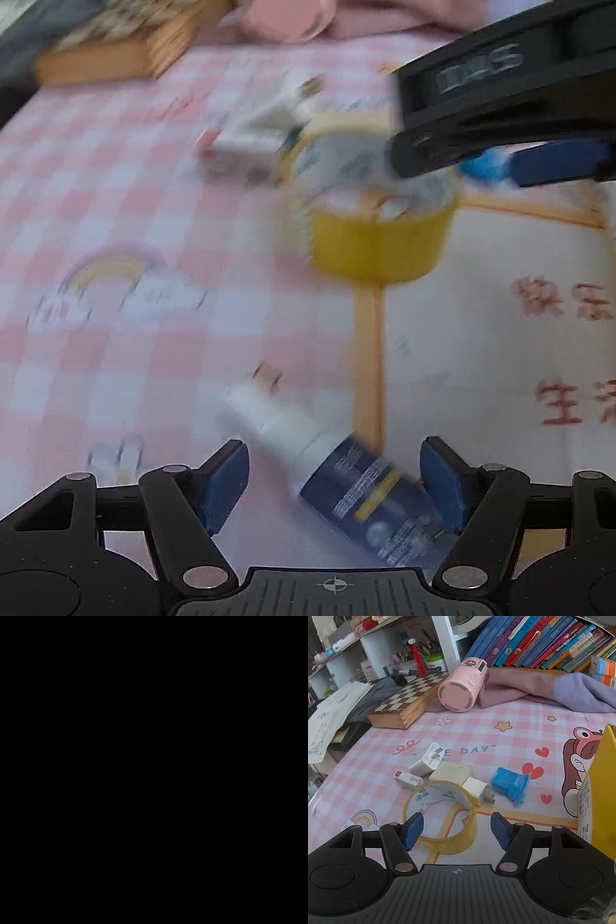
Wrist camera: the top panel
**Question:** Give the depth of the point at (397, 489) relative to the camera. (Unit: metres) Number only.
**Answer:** 0.136

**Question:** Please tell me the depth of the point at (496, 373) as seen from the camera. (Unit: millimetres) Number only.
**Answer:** 196

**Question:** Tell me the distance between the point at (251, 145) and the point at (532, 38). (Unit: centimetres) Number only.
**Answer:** 20.0

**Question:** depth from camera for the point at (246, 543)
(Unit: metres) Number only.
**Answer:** 0.156

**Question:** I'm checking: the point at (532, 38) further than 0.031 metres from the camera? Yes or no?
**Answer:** yes

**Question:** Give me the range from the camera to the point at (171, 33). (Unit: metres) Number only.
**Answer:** 0.359

